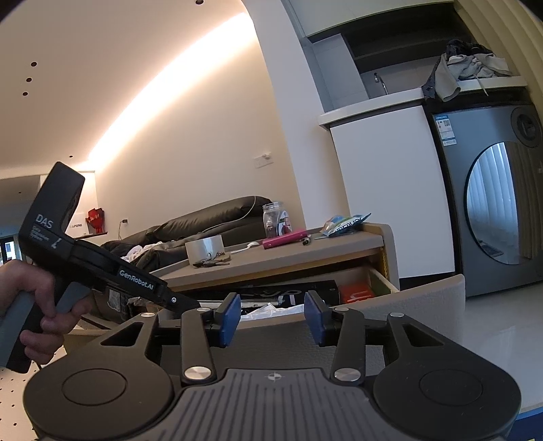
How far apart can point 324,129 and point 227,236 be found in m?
0.770

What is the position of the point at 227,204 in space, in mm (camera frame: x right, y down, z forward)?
(-337, -279, 1902)

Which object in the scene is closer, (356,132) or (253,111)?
(356,132)

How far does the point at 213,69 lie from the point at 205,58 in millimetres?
228

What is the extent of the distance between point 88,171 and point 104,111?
1.478m

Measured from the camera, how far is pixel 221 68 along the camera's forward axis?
201.6 cm

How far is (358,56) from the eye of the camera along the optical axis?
130.0 cm

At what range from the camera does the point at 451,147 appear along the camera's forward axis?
79.3cm

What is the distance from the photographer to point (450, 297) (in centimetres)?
14.5

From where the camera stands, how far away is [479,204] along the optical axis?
2.502ft

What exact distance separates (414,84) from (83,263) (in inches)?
75.84

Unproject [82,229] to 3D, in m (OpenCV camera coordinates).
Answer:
(-3.366, -0.197, 3.584)

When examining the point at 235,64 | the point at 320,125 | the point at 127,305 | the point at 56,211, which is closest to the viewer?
the point at 56,211

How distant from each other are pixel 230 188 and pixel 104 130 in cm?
301.3

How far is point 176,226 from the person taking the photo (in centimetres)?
219.5

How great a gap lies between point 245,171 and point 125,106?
251.1cm

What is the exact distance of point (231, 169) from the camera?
2.169 m

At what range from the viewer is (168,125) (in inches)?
98.64

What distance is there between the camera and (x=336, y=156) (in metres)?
1.221

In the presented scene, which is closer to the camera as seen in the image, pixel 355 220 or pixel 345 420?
pixel 345 420

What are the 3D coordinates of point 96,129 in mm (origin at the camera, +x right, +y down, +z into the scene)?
(-2942, -1858, 3184)

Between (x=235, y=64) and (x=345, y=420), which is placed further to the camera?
(x=235, y=64)

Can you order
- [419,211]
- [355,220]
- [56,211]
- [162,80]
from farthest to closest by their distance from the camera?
[162,80] > [419,211] > [355,220] > [56,211]
